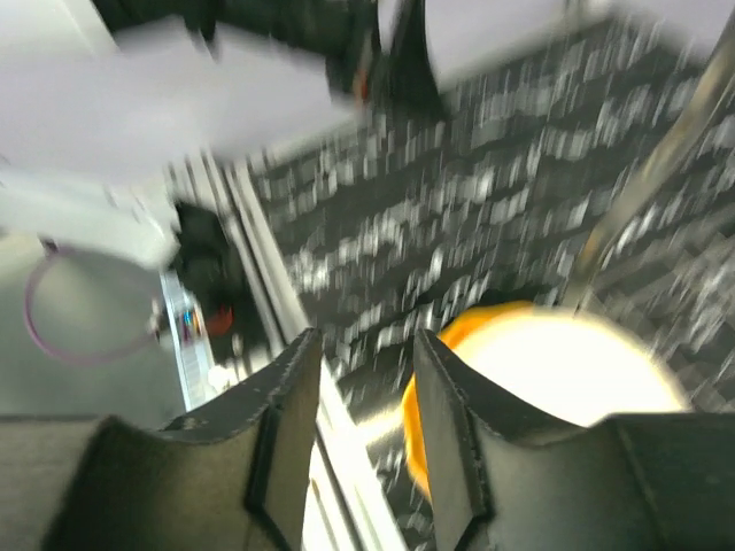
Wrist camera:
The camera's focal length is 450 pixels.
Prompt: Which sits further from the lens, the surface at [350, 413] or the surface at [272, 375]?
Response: The farther one is the surface at [350, 413].

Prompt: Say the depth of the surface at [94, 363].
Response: Somewhere near 23.2 inches.

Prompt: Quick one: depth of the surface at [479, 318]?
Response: Around 16.6 inches.

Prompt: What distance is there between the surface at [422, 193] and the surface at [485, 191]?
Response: I'd say 3.4 inches.

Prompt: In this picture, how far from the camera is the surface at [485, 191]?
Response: The surface at [485, 191] sits about 24.3 inches away.

